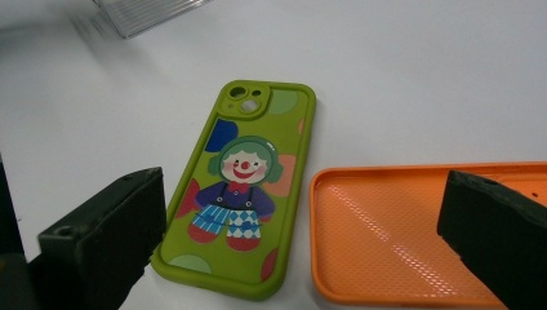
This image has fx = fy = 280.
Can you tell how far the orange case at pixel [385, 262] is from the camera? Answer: 14.4 centimeters
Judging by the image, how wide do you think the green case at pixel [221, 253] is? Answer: 7.4 centimeters
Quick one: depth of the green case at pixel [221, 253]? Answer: 14.7 centimeters
